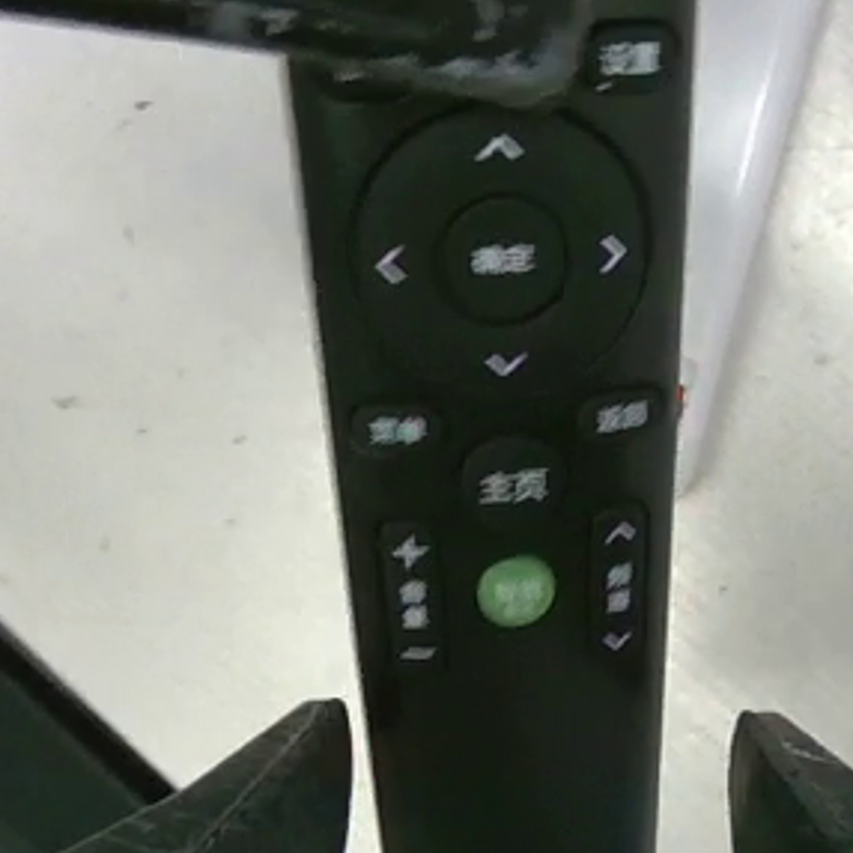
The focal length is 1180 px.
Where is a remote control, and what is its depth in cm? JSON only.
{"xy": [493, 246], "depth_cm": 11.5}
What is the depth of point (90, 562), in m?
0.320
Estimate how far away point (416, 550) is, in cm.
13.2
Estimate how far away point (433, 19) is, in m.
0.097
